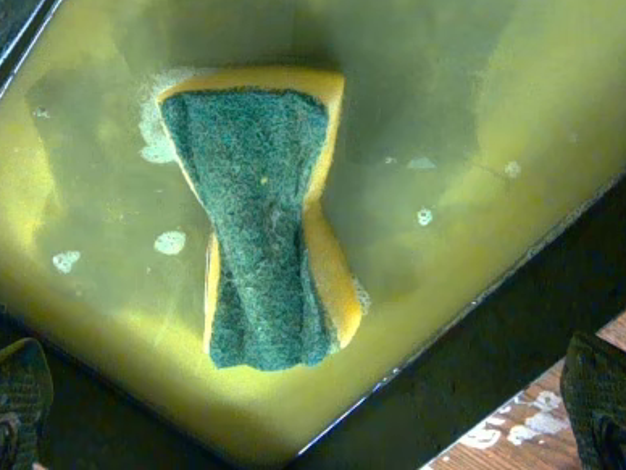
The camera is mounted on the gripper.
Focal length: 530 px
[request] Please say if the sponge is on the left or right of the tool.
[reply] left
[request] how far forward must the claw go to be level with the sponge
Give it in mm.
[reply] 60 millimeters
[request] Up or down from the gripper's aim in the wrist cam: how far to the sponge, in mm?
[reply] 27 millimeters up
